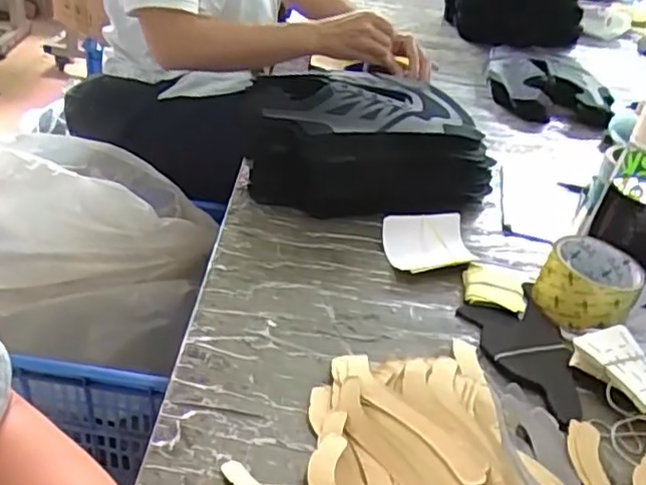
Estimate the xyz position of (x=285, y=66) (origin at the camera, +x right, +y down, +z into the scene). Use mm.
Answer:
(-60, -277, 995)

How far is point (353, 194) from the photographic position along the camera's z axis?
751mm

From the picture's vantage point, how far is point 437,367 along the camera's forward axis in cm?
52.0

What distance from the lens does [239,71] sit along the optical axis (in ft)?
3.340

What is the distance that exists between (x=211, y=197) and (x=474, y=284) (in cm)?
51.2

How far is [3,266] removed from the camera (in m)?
0.857

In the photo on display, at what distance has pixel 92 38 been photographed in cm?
178.5

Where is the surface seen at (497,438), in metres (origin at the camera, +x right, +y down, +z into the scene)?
(0.124, 0.141, 0.467)

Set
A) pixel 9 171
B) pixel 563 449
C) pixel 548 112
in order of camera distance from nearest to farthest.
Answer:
pixel 563 449, pixel 9 171, pixel 548 112

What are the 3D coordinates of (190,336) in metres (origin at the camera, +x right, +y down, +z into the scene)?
(-0.117, 0.083, 0.555)

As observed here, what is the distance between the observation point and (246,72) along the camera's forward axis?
3.318 ft

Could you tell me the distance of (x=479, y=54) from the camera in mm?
1215

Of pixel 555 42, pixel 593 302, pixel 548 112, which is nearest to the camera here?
pixel 593 302

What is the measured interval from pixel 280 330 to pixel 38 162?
0.519m

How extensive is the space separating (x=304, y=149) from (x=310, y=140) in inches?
0.48

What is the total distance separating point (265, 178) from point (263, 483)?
1.324 feet

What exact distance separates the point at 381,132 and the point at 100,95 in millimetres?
611

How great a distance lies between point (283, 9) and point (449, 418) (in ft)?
3.997

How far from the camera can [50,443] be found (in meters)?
0.355

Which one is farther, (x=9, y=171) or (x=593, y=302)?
(x=9, y=171)

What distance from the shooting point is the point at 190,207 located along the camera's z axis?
3.352ft

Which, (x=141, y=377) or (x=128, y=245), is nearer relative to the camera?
(x=141, y=377)

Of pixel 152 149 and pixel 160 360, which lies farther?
pixel 152 149
